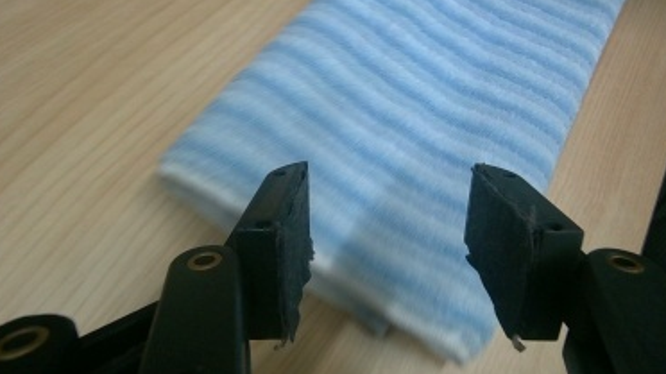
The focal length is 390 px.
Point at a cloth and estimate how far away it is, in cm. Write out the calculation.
Location: (441, 136)
Edges: (259, 52), (552, 168)
Apparent size = √((552 - 259)² + (168 - 52)²) = 315 px
Actual size ≈ 14.6 cm
Depth = focal length · actual size / apparent size = 390 · 14.6 / 315 = 18.1 cm
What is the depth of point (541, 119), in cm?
18.8
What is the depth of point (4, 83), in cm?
16.3
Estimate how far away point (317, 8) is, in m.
0.195
